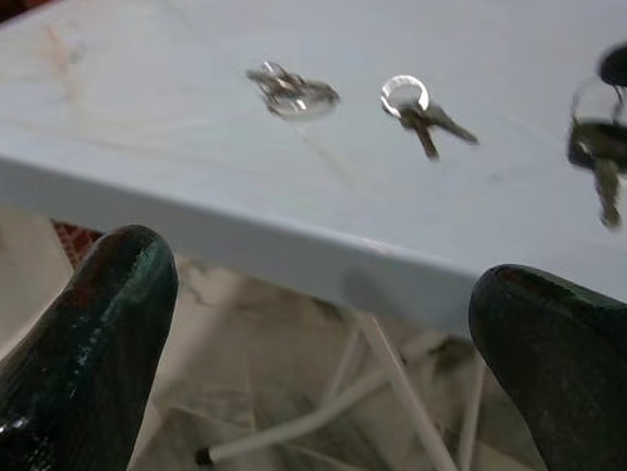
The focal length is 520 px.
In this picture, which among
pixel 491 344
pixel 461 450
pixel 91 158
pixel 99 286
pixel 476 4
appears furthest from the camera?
pixel 461 450

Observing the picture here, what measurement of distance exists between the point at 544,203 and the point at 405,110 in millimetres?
103

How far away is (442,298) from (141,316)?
179 millimetres

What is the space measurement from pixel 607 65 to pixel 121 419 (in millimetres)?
267

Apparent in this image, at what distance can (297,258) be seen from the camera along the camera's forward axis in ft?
0.845

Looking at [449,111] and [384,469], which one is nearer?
[449,111]

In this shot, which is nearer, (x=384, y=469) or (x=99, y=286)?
(x=99, y=286)

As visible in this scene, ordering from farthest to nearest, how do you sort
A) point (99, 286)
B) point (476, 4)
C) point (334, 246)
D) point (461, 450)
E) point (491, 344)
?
point (461, 450), point (476, 4), point (334, 246), point (491, 344), point (99, 286)

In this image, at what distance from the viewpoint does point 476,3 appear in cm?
47.2

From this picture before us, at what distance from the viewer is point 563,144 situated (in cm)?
28.8

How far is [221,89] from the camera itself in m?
0.354

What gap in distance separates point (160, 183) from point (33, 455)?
0.772 feet

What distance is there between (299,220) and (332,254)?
2.3cm

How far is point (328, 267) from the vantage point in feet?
0.831

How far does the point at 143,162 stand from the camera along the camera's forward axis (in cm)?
29.3

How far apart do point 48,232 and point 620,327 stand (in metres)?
1.075

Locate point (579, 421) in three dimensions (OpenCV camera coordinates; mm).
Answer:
(38, 26, 74)

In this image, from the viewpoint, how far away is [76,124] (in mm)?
328

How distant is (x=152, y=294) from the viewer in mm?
87

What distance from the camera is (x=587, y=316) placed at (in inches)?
2.98

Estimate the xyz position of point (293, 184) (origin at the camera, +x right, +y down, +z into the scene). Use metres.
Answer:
(-0.011, -0.027, 0.272)

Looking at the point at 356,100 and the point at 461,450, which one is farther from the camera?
the point at 461,450

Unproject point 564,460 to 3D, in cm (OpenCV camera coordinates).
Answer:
(3.7, 3.3, 7.7)
